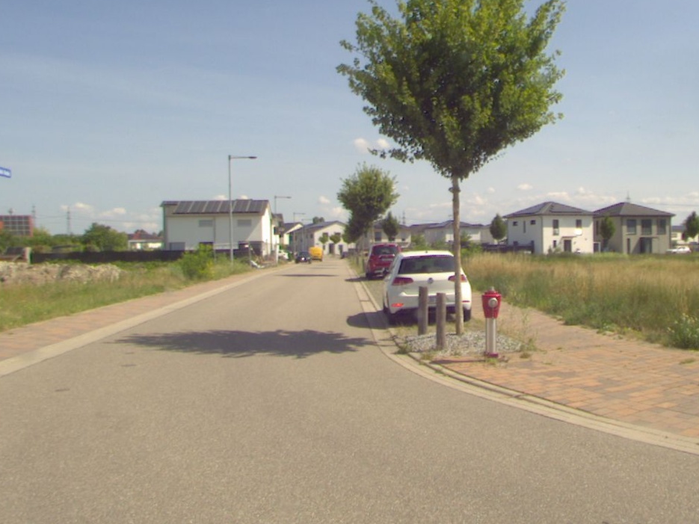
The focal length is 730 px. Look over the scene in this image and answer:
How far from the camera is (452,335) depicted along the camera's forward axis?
1223 cm

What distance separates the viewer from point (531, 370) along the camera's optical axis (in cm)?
935

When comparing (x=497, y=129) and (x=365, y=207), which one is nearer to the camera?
(x=497, y=129)

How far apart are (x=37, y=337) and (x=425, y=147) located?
7283mm

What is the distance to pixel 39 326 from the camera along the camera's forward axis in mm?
14565

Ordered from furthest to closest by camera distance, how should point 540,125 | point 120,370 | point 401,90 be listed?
point 540,125, point 401,90, point 120,370

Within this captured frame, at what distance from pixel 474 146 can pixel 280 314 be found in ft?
26.6

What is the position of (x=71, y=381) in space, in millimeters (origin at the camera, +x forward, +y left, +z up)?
(8873, 3243, -1340)

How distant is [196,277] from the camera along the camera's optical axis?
32.8 metres

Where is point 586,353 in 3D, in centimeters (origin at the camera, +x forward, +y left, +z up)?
(1045, -344, -127)

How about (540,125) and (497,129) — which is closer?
(497,129)

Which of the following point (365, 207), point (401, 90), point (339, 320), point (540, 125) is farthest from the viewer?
point (365, 207)

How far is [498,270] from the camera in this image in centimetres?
2422

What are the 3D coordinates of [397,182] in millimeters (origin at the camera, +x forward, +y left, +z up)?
(41365, -2766, 4370)

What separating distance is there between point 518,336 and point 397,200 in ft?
96.1

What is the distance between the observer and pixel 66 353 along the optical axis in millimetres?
11203

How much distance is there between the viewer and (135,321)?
16058mm

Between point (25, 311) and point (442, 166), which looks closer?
point (442, 166)

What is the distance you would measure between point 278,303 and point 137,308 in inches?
153

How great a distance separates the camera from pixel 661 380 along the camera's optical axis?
330 inches

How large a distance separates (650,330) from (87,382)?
9159 millimetres

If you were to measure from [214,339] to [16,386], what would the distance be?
15.1 ft

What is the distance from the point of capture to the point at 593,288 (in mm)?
15721
